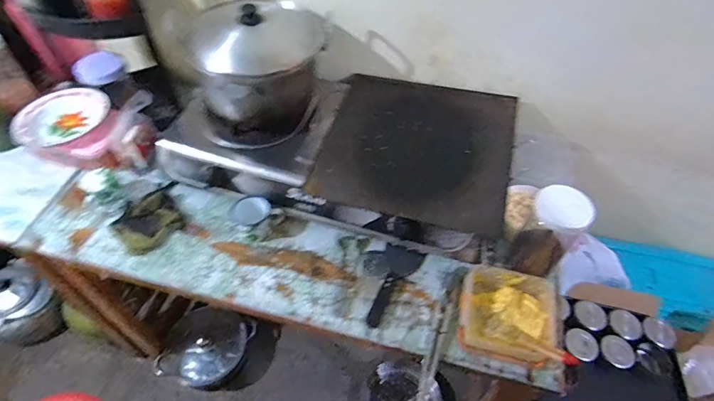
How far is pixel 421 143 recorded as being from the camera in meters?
0.89

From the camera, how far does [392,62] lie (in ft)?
3.32

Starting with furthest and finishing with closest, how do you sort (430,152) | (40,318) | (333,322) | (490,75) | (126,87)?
(40,318) > (126,87) > (490,75) > (430,152) > (333,322)

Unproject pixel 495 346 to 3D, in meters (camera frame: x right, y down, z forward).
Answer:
(0.244, 0.258, 0.755)

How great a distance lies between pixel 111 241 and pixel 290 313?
1.363 ft

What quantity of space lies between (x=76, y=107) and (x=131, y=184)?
0.24m

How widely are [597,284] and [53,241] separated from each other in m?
1.32

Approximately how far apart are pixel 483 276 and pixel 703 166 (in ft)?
2.52

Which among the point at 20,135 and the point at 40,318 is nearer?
the point at 20,135

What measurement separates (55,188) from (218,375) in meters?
0.78

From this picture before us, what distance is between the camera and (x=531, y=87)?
3.208ft

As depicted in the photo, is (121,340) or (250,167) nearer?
(250,167)

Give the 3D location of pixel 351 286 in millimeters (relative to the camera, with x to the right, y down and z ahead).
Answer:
(-10, 167, 829)

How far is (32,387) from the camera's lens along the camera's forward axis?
140.0 centimetres

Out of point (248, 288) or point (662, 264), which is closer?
point (248, 288)

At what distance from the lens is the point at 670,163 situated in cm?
113.3

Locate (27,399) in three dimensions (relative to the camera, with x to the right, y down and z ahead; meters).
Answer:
(-1.058, 0.640, 1.373)

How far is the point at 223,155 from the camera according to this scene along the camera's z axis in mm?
939

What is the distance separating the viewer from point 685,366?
41.20 inches

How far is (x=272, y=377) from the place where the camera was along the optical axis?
55.72 inches

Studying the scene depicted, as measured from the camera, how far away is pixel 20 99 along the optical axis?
3.468 ft

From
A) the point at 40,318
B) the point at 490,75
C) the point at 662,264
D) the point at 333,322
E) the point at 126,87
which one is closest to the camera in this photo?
the point at 333,322

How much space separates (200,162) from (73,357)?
1.07m
